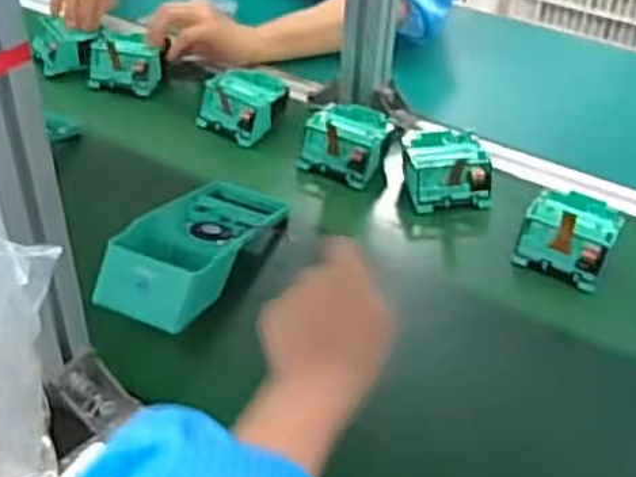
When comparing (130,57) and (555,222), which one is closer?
(555,222)

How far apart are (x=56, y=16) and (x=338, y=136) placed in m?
0.381

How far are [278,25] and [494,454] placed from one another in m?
0.506

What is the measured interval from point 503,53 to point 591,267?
1.618 feet

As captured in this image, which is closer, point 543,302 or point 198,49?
point 543,302

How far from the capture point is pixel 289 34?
87.7cm

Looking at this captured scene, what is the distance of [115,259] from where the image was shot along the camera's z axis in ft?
1.941

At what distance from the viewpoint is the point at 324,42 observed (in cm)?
87.9

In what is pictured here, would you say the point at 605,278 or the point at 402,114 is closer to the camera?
the point at 605,278

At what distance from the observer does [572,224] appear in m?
0.646

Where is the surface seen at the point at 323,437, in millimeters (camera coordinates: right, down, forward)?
(3, 99, 398)

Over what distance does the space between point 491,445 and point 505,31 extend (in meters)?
0.630

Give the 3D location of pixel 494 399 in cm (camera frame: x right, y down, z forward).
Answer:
(15.0, 13.6, 67.4)

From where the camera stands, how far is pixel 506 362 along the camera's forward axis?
668 millimetres

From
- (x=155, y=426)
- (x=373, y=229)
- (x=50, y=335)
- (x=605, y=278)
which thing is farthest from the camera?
(x=373, y=229)

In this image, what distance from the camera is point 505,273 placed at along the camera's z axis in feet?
2.226

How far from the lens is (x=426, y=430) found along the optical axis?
70.0 centimetres

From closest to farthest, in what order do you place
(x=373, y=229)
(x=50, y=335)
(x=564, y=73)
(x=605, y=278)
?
(x=50, y=335), (x=605, y=278), (x=373, y=229), (x=564, y=73)

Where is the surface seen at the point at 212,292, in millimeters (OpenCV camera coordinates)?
(-82, 41, 613)

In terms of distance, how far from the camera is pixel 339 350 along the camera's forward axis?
42.6cm

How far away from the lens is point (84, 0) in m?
0.869

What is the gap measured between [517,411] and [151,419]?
412 millimetres

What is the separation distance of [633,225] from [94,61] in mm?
577
